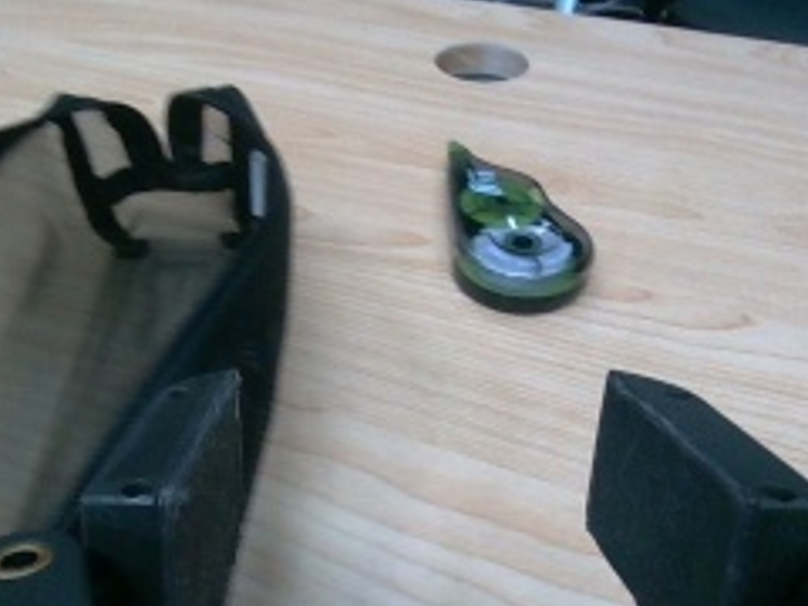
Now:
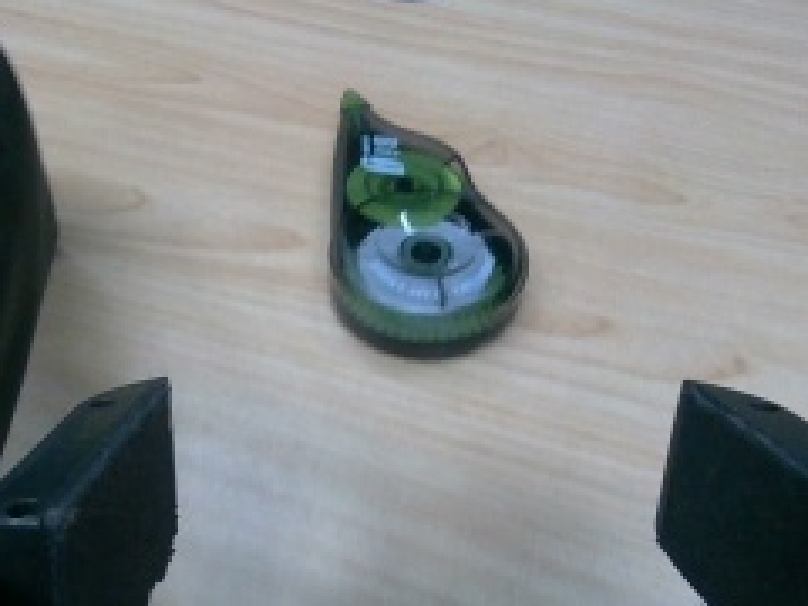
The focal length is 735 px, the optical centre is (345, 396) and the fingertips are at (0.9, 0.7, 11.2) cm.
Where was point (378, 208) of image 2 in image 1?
[485, 214]
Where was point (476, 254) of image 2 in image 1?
[558, 242]
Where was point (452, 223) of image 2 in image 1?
[538, 225]
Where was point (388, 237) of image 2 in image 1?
[495, 231]
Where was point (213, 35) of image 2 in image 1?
[340, 105]
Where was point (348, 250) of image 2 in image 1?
[466, 241]
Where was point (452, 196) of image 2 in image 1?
[537, 207]
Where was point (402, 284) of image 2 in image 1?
[508, 258]
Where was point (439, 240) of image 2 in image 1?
[531, 234]
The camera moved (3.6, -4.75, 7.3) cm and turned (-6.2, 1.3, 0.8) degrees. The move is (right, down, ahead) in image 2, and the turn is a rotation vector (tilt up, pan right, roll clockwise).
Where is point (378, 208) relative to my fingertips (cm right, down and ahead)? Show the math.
In image 1: (485, 214)
Lens distortion: small
Without the rotation = (485, 214) rotated by (6.2, -1.3, -0.8) degrees = (469, 126)
Disparity in x = 469 - 378 = 91 px
Pixels from centre = 469 - 345 = 124 px
Depth = (focal length * move right - pixels from centre * move ahead) / disparity = (735 * 3.6 - 124 * 7.3) / 91 = (2646 - 905.2) / 91 = 1740.8 / 91 = 19.1 cm
Right of the camera = (x - centre x) * depth / focal length = (378 - 345) * 19.1 / 735 = 0.9 cm
Down from the camera = (y - centre y) * depth / focal length = (208 - 396) * 19.1 / 735 = -4.9 cm
Offset = (right, down, depth) - fingertips = (0.9, -4.9, 19.1) - (0.9, 0.7, 11.2) = (0.0, -5.6, 7.9) cm
If I closed now, would that point be between the fingertips? no
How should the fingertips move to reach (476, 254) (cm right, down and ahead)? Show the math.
In image 1: (558, 242)
Lens distortion: small
Without the rotation = (558, 242) rotated by (6.2, -1.3, -0.8) degrees = (543, 155)
Disparity in y = 155 - 254 = -99 px
Pixels from centre = 155 - 396 = -241 px
Depth = (focal length * move down - pixels from centre * move ahead) / disparity = (735 * (-4.75) - (-241) * 7.3) / (-99) = (-3491.25 - (-1759.3)) / (-99) = -1731.95 / (-99) = 17.5 cm
Right of the camera = (x - centre x) * depth / focal length = (476 - 345) * 17.5 / 735 = 3.1 cm
Down from the camera = (y - centre y) * depth / focal length = (254 - 396) * 17.5 / 735 = -3.4 cm
Offset = (right, down, depth) - fingertips = (3.1, -3.4, 17.5) - (0.9, 0.7, 11.2) = (2.2, -4.1, 6.3) cm
If I closed now, would that point be between the fingertips? no
